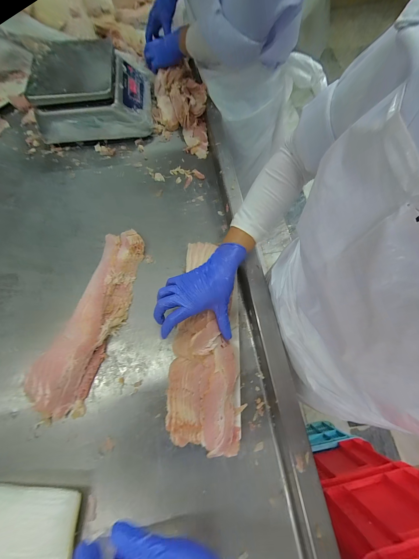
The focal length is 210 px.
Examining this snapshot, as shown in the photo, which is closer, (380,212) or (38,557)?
(380,212)

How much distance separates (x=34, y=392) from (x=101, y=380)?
9.3 centimetres

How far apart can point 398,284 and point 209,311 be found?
0.861 feet

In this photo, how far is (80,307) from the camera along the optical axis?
38.9 centimetres

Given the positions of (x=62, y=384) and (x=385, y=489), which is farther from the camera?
(x=385, y=489)

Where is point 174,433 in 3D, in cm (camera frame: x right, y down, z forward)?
(-5.2, 22.9, 31.8)

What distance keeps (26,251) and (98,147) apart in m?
0.32

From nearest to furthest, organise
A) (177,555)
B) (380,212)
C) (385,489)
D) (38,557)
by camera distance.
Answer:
1. (380,212)
2. (177,555)
3. (38,557)
4. (385,489)

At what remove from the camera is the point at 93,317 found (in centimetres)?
38.0

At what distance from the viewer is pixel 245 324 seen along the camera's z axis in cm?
40.3

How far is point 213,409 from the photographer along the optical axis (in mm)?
309

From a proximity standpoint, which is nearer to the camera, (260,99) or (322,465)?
(260,99)

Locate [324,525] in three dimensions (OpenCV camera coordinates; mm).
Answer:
(149, 319, 278)

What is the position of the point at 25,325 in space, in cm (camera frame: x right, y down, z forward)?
(-34.9, 8.7, 40.6)

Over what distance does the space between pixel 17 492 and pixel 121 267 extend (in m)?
0.36

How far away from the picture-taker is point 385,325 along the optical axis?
0.472ft

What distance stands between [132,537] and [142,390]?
191 millimetres

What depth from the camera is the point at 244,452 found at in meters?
0.33

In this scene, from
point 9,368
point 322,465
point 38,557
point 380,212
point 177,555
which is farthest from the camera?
point 322,465

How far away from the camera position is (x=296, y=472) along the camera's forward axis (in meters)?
0.30

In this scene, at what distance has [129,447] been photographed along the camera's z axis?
0.34 meters

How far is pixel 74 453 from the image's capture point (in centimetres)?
33.4

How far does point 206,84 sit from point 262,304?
0.57m
